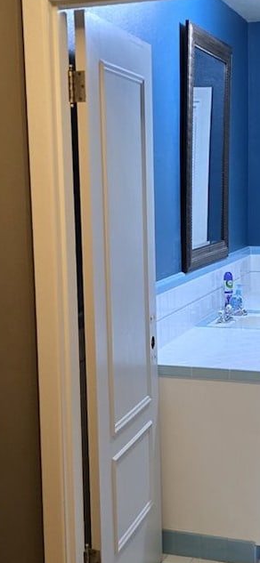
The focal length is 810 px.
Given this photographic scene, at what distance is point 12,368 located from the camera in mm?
2285

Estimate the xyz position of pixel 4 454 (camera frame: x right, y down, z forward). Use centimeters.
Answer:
(-36, 50, 230)

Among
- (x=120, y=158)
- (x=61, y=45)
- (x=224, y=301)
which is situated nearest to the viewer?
(x=61, y=45)

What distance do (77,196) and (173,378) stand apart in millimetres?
974

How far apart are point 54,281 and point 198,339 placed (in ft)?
4.84

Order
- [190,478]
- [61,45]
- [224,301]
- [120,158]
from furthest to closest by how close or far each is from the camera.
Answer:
[224,301] > [190,478] > [120,158] > [61,45]

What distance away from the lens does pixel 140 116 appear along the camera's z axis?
2.89 meters

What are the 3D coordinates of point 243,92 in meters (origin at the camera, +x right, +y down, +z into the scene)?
(0.71, -1.19, 5.07)

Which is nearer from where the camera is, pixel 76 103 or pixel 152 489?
pixel 76 103

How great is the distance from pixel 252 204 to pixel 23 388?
3.23m

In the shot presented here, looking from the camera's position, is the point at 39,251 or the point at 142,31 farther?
the point at 142,31

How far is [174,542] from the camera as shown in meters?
3.27

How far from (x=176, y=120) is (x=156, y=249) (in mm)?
670

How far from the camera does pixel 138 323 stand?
285cm

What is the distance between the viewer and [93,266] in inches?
94.6

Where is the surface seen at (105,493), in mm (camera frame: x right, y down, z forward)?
(-77, 667, 2528)

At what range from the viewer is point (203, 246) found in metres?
4.03

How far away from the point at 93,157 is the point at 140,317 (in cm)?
70

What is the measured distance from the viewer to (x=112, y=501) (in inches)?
102

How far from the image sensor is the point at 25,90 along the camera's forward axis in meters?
2.23

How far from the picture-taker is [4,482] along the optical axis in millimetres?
2304

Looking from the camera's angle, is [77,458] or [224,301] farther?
[224,301]

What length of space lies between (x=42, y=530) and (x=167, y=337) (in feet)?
4.25
